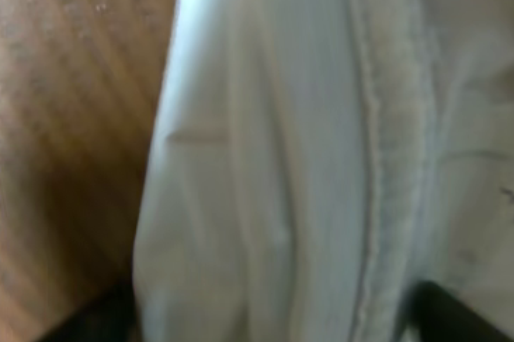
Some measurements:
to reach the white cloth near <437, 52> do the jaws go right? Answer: yes
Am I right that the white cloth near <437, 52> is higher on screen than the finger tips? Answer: yes
